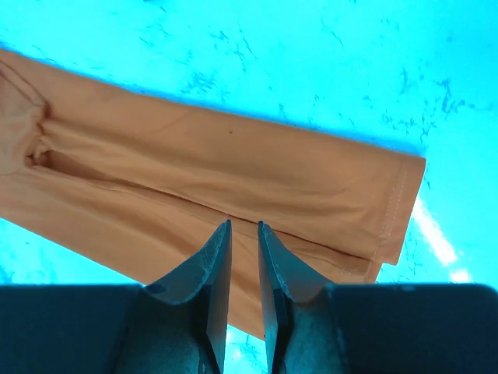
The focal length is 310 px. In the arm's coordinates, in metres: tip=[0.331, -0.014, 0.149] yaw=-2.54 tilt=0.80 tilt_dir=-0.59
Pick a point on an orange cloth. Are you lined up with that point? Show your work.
Orange cloth: at (125, 177)
Where the gripper would land if lowered straight down: (296, 192)
Gap right in the image ≈ -0.185 m
Gap up in the image ≈ 0.008 m
Image right, in the arm's axes = (cos(yaw), sin(yaw)) = (cos(-2.54), sin(-2.54)) = (-0.824, -0.566)
Image up, in the arm's axes = (-sin(yaw), cos(yaw)) = (0.566, -0.824)
Move = gap right × image right + gap up × image up = -0.185 × (-0.824, -0.566) + 0.008 × (0.566, -0.824) = (0.157, 0.098) m
Goal = tip + move = (0.331, -0.014) + (0.157, 0.098) = (0.488, 0.084) m
Length of the move = √(0.157² + 0.098²) = 0.185 m
Lined up (within 0.02 m)? 0.185 ≥ 0.02, so no
